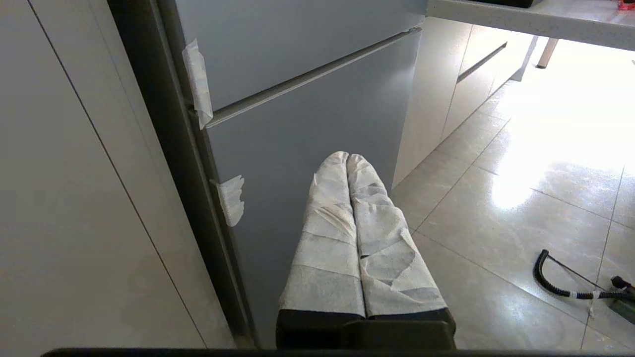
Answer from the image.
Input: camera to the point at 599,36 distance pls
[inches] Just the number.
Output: 22.7
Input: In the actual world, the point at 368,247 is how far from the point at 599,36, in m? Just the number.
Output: 0.747
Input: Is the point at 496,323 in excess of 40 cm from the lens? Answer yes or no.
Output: Yes
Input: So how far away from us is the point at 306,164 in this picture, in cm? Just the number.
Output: 65.4
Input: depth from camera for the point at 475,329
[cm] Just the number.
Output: 95.8
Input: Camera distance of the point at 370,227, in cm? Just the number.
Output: 9.4
